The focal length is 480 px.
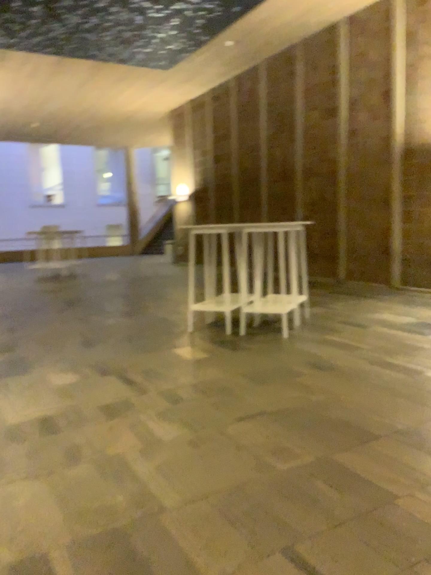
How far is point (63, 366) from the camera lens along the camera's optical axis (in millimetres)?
4059

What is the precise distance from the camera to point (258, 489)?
2133mm

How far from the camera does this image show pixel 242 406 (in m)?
3.12

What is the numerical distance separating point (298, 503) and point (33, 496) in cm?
115

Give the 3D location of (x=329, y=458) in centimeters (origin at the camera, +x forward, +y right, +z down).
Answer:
(240, 57, 88)

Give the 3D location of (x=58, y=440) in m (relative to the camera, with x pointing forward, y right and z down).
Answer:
(2.70, -0.87, 0.89)

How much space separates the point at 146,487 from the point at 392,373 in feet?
7.46

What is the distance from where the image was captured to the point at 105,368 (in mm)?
3986

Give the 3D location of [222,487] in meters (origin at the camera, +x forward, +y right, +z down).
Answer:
(2.16, 0.03, 0.92)

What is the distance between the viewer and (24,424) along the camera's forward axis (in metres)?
2.93

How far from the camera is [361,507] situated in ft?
6.51

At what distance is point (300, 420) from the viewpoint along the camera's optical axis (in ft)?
9.43

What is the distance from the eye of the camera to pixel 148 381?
365 cm

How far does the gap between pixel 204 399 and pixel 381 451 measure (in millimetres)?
1220

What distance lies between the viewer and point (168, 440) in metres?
2.66

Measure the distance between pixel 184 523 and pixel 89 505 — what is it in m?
0.43
